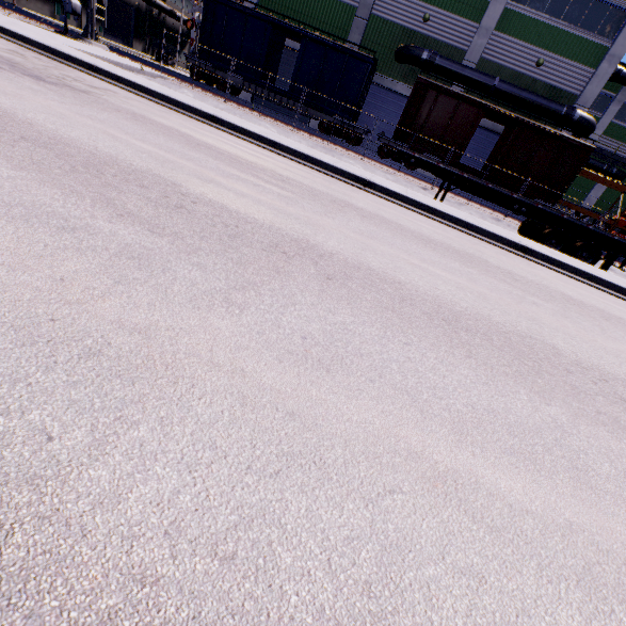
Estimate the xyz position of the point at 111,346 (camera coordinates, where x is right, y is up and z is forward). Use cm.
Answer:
(-101, -17, 170)

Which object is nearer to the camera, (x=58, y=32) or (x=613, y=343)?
(x=613, y=343)

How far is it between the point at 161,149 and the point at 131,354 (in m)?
5.07

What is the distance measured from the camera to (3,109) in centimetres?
445

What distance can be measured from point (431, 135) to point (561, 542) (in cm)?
2432

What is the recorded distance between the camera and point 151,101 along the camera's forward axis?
10.2 m

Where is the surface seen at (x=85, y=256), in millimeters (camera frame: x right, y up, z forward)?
(-1527, 377, 2288)

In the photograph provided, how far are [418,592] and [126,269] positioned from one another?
239cm

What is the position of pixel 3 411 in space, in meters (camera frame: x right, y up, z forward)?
(-1.15, -0.37, 1.25)

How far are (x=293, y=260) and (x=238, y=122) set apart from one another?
1002cm

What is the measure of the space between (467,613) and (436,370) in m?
1.61

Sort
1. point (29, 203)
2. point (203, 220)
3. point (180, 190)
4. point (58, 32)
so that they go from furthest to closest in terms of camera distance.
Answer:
point (58, 32)
point (180, 190)
point (203, 220)
point (29, 203)

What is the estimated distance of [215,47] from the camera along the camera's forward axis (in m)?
22.4

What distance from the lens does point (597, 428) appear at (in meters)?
2.77

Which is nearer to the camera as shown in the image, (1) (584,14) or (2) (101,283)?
(2) (101,283)

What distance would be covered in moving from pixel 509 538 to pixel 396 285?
9.18 feet

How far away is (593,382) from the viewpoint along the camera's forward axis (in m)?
3.59

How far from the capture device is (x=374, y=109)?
26.5 meters

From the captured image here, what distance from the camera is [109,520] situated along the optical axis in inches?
42.3

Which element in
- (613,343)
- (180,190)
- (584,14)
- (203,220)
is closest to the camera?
(203,220)

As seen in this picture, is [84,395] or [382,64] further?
[382,64]

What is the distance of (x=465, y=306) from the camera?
4.23 meters

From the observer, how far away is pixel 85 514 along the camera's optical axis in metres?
1.07
